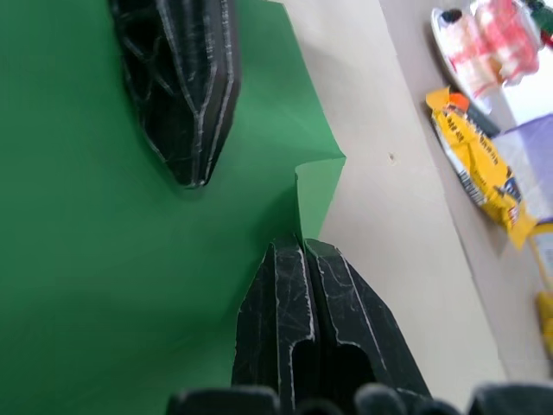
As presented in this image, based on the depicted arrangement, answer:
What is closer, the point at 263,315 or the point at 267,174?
the point at 263,315

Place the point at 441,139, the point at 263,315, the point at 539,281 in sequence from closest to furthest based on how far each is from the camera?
the point at 263,315, the point at 441,139, the point at 539,281

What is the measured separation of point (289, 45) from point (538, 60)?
27.2cm

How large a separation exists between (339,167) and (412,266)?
0.206ft

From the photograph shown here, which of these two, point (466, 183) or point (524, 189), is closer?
point (466, 183)

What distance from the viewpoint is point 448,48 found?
316 mm

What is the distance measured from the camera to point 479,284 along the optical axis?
0.708 ft

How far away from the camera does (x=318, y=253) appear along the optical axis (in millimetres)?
84

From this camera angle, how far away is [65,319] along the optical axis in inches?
2.68

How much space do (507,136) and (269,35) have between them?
0.300 meters

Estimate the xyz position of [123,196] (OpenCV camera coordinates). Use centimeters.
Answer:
(-3.7, -0.2, 8.2)

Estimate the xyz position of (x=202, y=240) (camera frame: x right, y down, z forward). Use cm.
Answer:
(-2.0, 1.0, 9.2)

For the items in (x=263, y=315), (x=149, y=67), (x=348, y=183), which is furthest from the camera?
(x=348, y=183)

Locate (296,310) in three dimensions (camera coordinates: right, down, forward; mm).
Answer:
(4, 20, 63)

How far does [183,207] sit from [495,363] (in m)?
0.205

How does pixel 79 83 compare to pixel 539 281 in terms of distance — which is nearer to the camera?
pixel 79 83

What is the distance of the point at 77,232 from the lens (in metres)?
0.074

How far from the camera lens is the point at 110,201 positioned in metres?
0.080

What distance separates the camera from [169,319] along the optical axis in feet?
0.259

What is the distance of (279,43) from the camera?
0.481 ft

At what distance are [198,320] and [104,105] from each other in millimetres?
58

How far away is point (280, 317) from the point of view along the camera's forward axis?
6.2cm

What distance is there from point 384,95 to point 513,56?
0.578 ft
